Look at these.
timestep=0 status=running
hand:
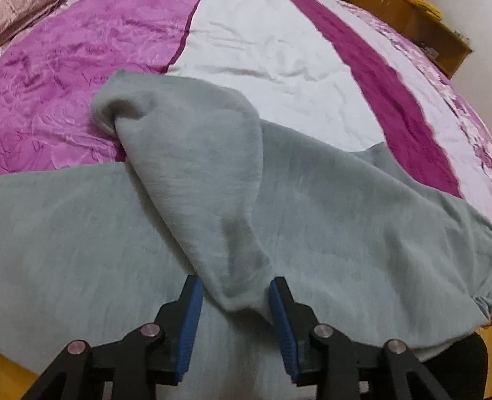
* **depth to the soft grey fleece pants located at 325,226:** 17.9 cm
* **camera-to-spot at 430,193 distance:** 23.1 cm
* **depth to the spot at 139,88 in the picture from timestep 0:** 18.3 cm
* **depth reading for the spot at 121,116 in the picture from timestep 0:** 17.4 cm
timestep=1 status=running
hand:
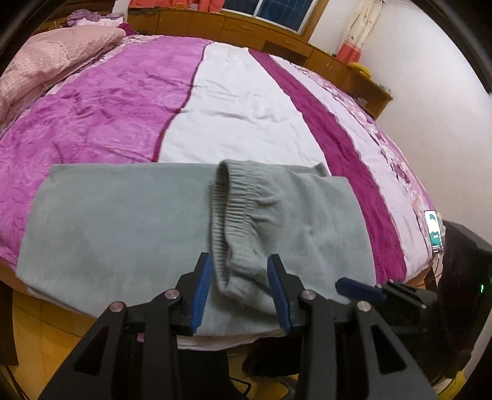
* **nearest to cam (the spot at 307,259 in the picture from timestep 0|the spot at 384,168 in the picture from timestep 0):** the spot at 307,259 in the picture from timestep 0
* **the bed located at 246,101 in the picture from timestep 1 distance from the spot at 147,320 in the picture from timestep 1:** 44.1 cm
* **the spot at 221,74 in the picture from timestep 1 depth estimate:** 46.3 cm
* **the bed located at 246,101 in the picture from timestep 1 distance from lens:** 38.4 cm
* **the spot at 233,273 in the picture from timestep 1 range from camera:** 13.6 cm
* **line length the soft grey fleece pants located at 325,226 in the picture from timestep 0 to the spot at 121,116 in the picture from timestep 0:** 18.1 cm
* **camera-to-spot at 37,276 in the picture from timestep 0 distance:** 11.0 cm
